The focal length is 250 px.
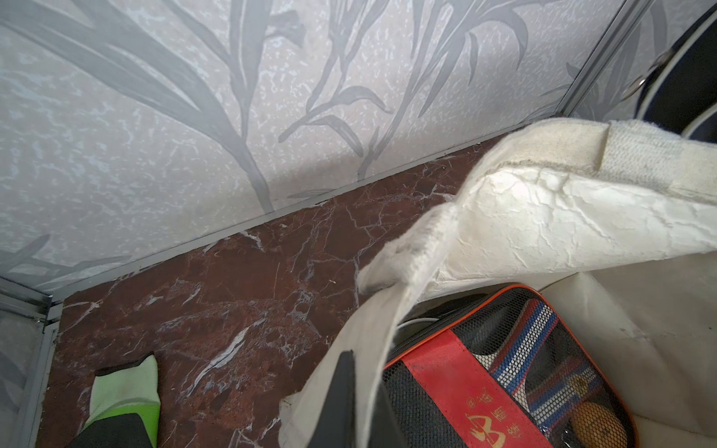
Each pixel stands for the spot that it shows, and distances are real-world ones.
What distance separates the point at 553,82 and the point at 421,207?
1.562ft

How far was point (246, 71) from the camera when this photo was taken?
32.3 centimetres

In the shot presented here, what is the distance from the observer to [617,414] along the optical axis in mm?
233

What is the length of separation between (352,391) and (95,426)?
16.35 inches

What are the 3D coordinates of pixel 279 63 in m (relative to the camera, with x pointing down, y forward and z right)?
(-0.197, 0.333, -0.104)

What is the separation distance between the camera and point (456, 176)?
53.7 cm

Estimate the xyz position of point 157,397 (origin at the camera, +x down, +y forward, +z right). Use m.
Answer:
(0.208, 0.319, -0.255)

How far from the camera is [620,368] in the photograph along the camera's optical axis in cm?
23.8

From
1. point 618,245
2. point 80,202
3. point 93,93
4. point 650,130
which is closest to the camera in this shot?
point 650,130

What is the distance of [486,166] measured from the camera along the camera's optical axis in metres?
0.15

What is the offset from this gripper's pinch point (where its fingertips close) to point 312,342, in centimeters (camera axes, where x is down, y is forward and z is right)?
(10.8, 25.7, -6.3)

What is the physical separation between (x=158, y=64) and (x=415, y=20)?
13.50 inches

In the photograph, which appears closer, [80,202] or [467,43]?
[80,202]

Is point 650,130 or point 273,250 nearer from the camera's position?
point 650,130

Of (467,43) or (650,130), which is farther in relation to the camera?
(467,43)

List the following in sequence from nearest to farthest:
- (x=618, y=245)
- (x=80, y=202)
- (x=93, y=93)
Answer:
1. (x=618, y=245)
2. (x=93, y=93)
3. (x=80, y=202)

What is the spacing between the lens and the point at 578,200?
0.528ft

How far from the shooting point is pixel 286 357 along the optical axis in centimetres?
34.4

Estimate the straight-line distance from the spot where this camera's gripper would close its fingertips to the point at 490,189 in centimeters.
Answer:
13.3

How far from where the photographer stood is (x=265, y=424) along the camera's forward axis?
306 millimetres

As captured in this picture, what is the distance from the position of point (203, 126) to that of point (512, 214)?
15.03 inches

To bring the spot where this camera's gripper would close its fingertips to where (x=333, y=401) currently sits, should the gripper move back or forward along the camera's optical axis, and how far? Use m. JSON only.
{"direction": "back", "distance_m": 0.025}

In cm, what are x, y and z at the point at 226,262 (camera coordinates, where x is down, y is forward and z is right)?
(6.4, 42.5, -22.2)

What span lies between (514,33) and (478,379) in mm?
549

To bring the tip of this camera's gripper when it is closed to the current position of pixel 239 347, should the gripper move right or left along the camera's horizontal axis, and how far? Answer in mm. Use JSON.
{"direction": "left", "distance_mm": 165}

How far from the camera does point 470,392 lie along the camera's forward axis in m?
0.23

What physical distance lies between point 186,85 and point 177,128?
0.189ft
